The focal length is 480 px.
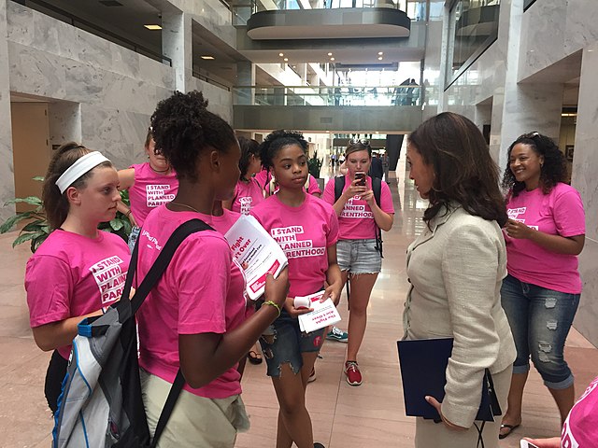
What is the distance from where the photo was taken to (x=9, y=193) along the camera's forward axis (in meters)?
9.63

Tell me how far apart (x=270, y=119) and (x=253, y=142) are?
19158mm

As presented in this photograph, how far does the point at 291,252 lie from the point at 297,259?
2.1 inches

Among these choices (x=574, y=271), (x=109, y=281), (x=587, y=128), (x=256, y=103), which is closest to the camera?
(x=109, y=281)

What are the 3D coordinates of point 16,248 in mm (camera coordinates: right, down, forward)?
(-5177, 454, 8727)

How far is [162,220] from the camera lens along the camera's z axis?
4.72 feet

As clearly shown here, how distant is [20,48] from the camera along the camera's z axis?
9594mm

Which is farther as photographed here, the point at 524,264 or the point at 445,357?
the point at 524,264

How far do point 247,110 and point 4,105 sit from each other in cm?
1440

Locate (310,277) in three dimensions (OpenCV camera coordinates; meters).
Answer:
(0.07, 0.30, 2.69)

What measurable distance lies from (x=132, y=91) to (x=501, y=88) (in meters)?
10.1

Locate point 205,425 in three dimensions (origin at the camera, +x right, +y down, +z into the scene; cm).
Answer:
(-28, 60, 143)

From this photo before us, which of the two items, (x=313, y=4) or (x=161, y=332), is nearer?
(x=161, y=332)

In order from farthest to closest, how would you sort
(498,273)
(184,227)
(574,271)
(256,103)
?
1. (256,103)
2. (574,271)
3. (498,273)
4. (184,227)

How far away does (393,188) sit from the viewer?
2411 cm

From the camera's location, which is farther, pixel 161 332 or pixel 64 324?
pixel 64 324

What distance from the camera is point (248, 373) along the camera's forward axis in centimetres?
394

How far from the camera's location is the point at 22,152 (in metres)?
13.6

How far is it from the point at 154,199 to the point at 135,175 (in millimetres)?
285

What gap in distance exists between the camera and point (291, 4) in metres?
27.5

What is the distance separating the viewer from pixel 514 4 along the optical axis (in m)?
7.28

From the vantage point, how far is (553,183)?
2.88 metres

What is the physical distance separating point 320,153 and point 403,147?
12704 mm
